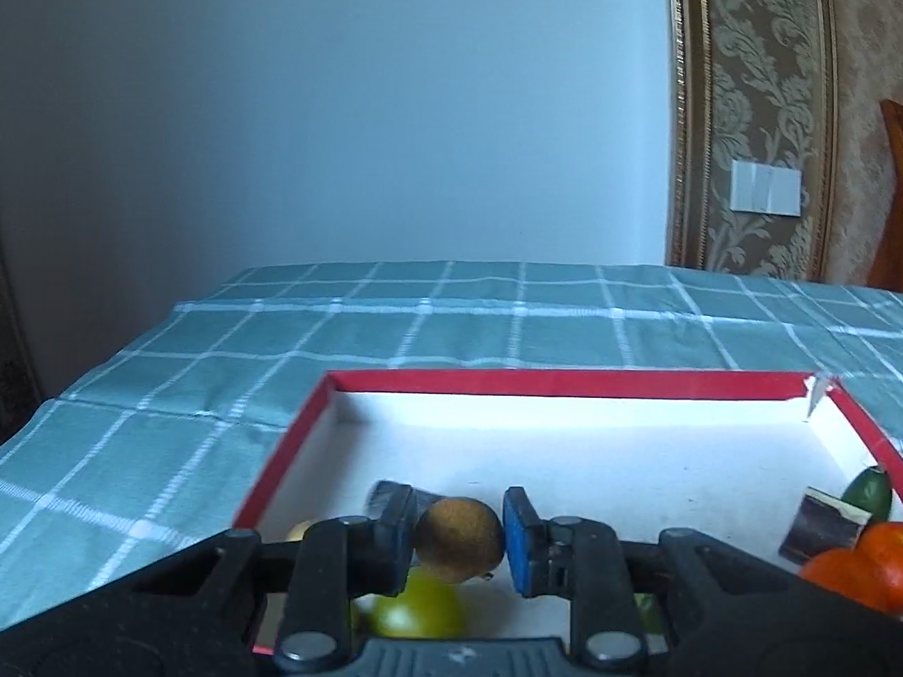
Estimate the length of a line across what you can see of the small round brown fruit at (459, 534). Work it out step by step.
Physical span ≈ 2.4 cm
Edge pixels: (459, 497), (459, 582)
Apparent span = 582 − 497 = 85 px
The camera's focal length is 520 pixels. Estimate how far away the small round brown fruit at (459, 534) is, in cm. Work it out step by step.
Depth = focal length × physical span / apparent span = 520 × 2.4 / 85 = 14.7 cm
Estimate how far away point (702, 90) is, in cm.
68.7
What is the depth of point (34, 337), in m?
0.767
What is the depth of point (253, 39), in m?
0.646
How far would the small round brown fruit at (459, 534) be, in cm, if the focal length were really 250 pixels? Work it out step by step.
Depth = focal length × physical span / apparent span = 250 × 2.4 / 85 = 7.1 cm
